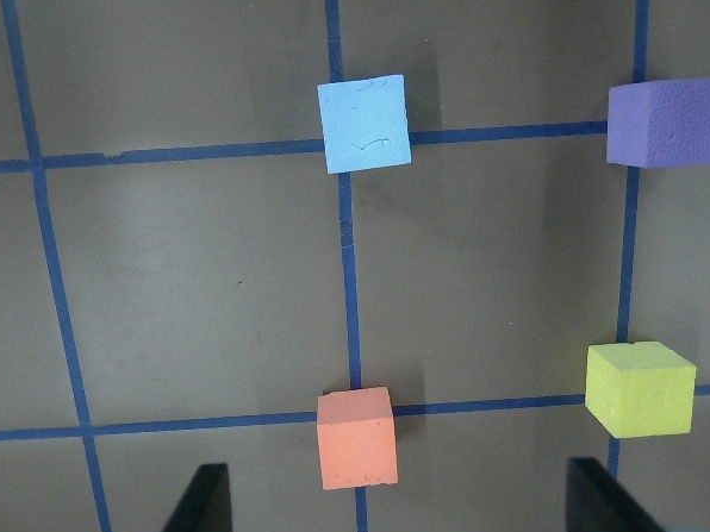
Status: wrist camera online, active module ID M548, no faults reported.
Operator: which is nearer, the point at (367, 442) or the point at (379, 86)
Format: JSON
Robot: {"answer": "point at (379, 86)"}
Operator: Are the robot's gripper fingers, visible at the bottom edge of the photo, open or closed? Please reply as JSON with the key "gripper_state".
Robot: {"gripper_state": "open"}
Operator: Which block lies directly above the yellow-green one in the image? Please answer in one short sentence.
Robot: The purple block lies directly above the yellow-green one.
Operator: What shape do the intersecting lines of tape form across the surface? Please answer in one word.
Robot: Grid
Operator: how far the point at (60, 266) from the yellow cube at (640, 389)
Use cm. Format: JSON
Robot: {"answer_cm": 48.1}
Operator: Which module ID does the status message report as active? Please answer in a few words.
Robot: Module ID M548
